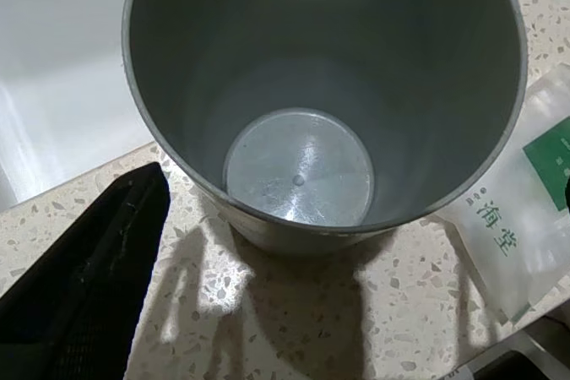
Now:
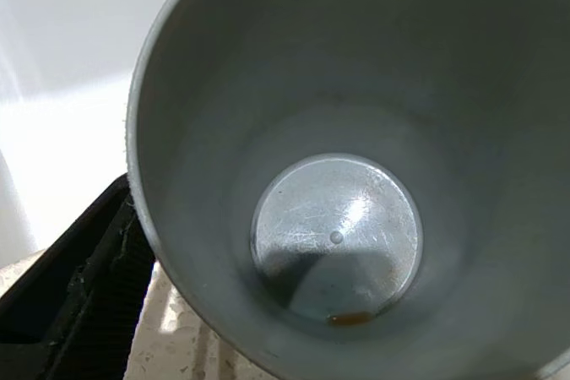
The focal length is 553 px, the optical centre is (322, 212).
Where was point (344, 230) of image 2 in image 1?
[305, 173]
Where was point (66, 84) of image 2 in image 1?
[43, 68]
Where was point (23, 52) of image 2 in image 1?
[0, 38]
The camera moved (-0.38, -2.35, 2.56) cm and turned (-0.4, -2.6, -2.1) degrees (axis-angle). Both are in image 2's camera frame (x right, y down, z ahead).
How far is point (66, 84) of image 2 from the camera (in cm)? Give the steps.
Same point in image 1: (43, 68)
Lens distortion: small
Without the rotation = (43, 68) rotated by (0.4, 2.6, 2.1) degrees = (79, 57)
Parallax in y = 57 - 84 = -27 px
Pixels from centre = 57 - 212 = -155 px
Depth = (focal length * move down - pixels from centre * move ahead) / parallax = (553 * (-2.35) - (-155) * 2.56) / (-27) = (-1299.55 - (-396.8)) / (-27) = -902.75 / (-27) = 33.4 cm
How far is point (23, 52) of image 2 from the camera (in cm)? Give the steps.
Same point in image 1: (0, 38)
Lens distortion: small
Without the rotation = (0, 38) rotated by (0.4, 2.6, 2.1) degrees = (39, 27)
Parallax in y = 27 - 52 = -25 px
Pixels from centre = 27 - 212 = -185 px
Depth = (focal length * move down - pixels from centre * move ahead) / parallax = (553 * (-2.35) - (-185) * 2.56) / (-25) = (-1299.55 - (-473.6)) / (-25) = -825.95 / (-25) = 33.0 cm
